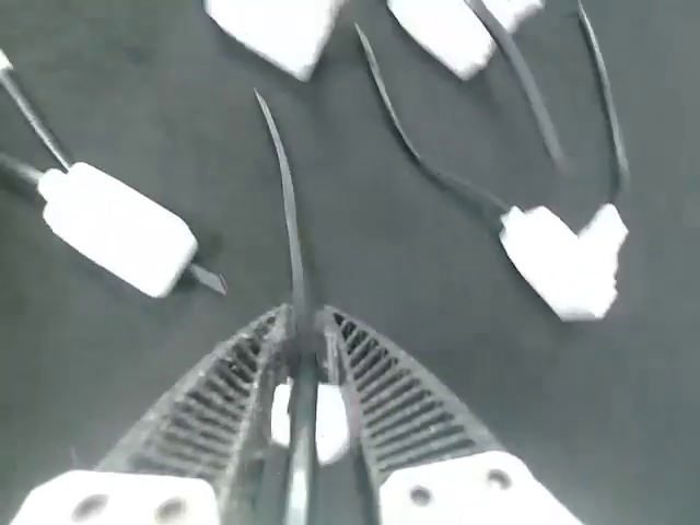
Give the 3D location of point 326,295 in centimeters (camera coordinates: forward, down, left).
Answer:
(24.0, 2.0, 0.8)

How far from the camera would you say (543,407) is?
0.867 feet

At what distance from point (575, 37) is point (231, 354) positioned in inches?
11.46

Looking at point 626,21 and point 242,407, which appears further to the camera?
point 626,21

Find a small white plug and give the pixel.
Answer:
(329, 420)

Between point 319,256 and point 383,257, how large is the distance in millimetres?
33

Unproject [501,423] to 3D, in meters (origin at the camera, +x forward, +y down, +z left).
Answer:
(0.257, 0.087, -0.081)

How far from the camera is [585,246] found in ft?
0.844

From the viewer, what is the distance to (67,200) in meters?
0.197

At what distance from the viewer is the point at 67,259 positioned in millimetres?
211

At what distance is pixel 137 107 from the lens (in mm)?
225

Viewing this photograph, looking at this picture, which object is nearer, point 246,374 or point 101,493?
point 101,493

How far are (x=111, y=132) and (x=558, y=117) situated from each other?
237mm

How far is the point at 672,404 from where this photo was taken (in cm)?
28.6

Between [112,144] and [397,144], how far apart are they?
13.6cm

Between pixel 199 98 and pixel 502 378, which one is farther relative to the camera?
pixel 502 378

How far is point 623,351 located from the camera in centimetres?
28.1

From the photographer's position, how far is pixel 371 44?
0.853 feet
